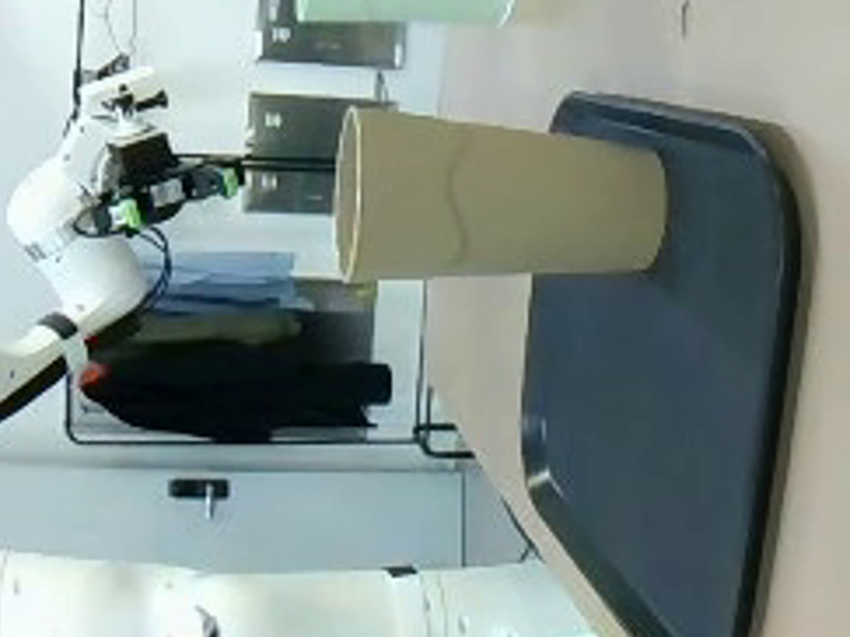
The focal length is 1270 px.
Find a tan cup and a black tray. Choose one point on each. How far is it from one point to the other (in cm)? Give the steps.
Tan cup: pixel (442, 194), depth ≈ 58.8 cm
Black tray: pixel (652, 369), depth ≈ 63.7 cm
Difference across the image ≈ 13.1 cm
Depth difference = 63.7 - 58.8 = 4.9 cm
Straight-line distance = √(difference across the image² + depth difference²) = √(13.1² + 4.9²) = 14.0 cm
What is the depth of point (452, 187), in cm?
59.0
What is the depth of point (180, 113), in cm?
414.8
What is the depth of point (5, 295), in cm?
408.6
